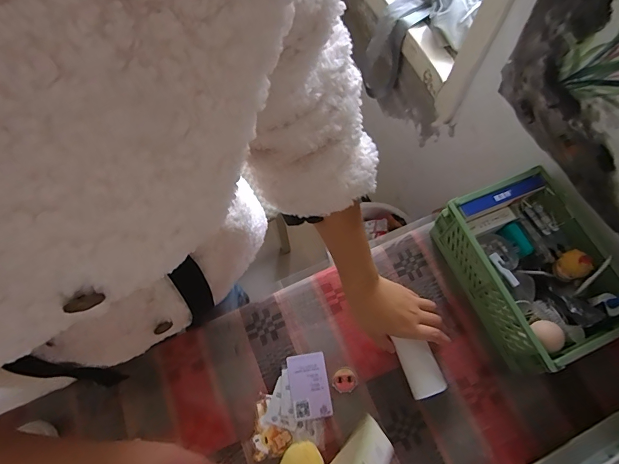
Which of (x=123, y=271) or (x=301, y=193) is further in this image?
(x=301, y=193)

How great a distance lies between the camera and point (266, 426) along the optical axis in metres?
0.513

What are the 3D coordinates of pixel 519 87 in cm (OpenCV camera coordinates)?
(32.5, -22.4, 58.4)

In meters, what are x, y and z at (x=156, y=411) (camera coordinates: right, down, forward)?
(-0.206, 0.243, 0.525)

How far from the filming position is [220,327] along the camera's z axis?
577mm

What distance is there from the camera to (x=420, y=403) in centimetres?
53.4

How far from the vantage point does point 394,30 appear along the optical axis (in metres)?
0.838

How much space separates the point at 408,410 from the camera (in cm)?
53.1

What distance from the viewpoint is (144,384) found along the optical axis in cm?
53.5

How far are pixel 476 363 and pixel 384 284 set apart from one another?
0.193 metres

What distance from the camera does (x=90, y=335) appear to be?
0.383 meters

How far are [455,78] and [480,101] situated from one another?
0.222 feet

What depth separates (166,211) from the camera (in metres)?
0.199

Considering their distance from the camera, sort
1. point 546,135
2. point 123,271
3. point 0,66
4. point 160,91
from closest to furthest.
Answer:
point 0,66, point 160,91, point 123,271, point 546,135

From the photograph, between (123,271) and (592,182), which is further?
(592,182)

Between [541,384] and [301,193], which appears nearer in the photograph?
[301,193]

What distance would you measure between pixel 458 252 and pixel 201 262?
0.376 metres

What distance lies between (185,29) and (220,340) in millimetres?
485

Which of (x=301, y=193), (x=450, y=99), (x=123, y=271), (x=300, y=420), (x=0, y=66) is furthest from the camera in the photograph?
(x=450, y=99)

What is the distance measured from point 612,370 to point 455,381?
0.756 ft

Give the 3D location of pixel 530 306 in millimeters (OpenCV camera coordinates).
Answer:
(310, 104, 529)

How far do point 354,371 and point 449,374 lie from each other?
0.455 ft

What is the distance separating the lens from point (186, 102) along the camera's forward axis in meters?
0.175
